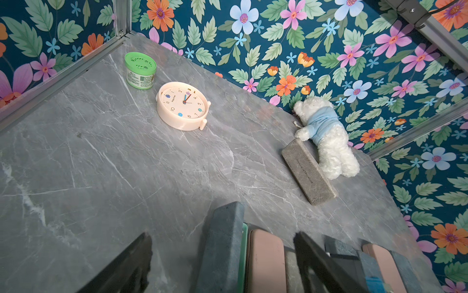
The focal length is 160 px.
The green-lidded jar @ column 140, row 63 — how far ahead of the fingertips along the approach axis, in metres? 0.37 metres
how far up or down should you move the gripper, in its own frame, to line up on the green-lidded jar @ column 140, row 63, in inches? up by 3 inches
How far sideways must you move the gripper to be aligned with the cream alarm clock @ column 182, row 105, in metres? left by 0.11 metres
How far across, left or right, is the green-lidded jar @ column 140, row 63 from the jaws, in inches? left by 8 inches
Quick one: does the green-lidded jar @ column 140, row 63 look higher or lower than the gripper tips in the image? higher
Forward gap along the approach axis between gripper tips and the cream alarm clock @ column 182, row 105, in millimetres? 339 millimetres
